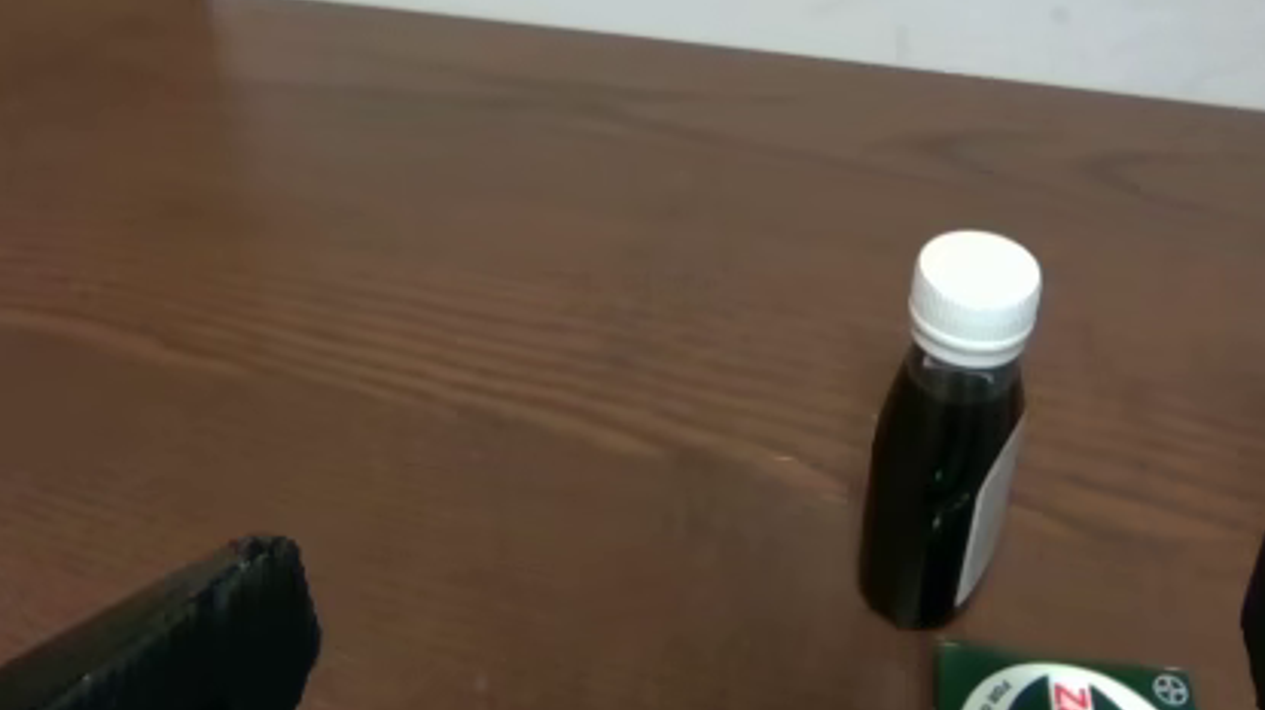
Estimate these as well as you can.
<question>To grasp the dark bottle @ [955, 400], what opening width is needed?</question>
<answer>3.4 centimetres</answer>
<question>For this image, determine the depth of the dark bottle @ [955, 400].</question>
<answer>24.1 centimetres</answer>
